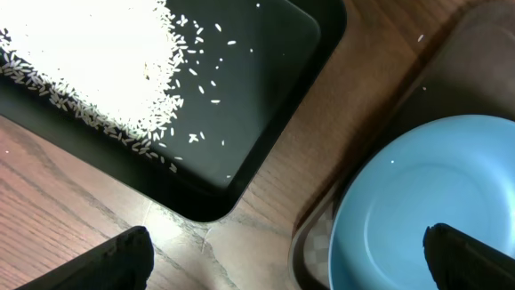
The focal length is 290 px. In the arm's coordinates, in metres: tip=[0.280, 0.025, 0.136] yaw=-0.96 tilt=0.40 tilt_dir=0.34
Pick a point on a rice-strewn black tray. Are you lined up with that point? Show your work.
Rice-strewn black tray: pixel (291, 27)
Going straight down, the gripper lands at: (266, 167)
Error right in the picture ≈ 0.019 m
Error up in the picture ≈ 0.112 m
Picture right, in the arm's axes = (cos(yaw), sin(yaw)) = (cos(-0.96), sin(-0.96)) = (0.574, -0.819)
Picture up, in the arm's axes = (-sin(yaw), cos(yaw)) = (0.819, 0.574)
Move = error right · picture right + error up · picture up = 0.019 · (0.574, -0.819) + 0.112 · (0.819, 0.574) = (0.103, 0.049) m
Target = tip + move = (0.280, 0.025) + (0.103, 0.049) = (0.383, 0.074) m
Length of the move = √(0.103² + 0.049²) = 0.114 m
Lined up (within 0.02 m)? 0.114 ≥ 0.02, so no
